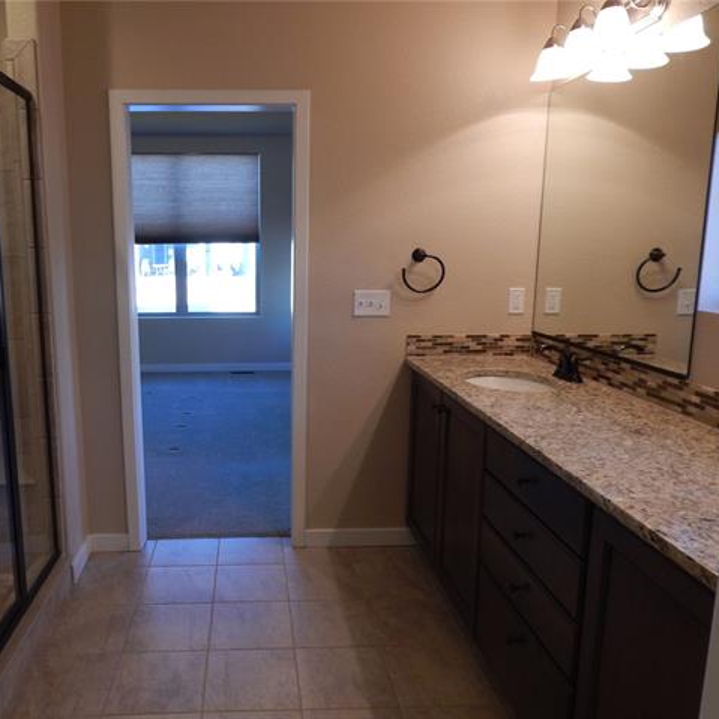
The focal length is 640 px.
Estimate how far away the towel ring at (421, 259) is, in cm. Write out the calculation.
Opposite edges: (435, 254), (412, 293)
Real span ≈ 19.9 cm
Span in pixels = sqrt((435 - 412)^2 + (293 - 254)^2) = 45 px
Distance = focal length * real span / span in pixels = 640 * 19.9 / 45 = 283.0 cm
